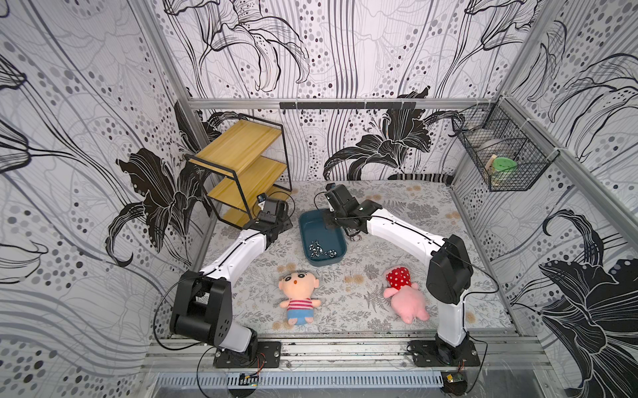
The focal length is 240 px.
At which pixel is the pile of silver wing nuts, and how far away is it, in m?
(315, 250), 0.979 m
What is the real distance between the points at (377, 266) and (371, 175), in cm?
49.9
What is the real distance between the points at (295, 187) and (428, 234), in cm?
77.4
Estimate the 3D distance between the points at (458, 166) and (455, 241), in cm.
82.1
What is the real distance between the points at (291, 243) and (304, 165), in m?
0.404
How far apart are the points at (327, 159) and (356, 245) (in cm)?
44.2
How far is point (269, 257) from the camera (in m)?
0.973
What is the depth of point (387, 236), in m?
0.586
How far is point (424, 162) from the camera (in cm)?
119.7
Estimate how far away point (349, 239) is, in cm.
101.9
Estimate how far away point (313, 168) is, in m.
1.219
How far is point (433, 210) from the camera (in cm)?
112.3
